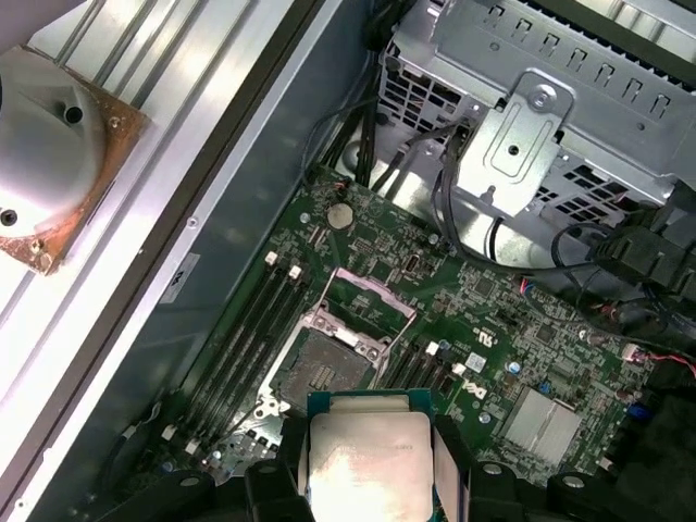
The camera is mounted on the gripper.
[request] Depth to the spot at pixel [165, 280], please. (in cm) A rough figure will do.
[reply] 18
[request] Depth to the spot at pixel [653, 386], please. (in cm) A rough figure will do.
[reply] 32
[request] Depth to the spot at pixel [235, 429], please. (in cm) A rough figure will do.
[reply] 32
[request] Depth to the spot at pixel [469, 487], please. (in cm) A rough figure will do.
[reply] 10
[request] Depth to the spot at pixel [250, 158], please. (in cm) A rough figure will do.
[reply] 20
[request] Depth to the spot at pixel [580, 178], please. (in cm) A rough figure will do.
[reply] 28
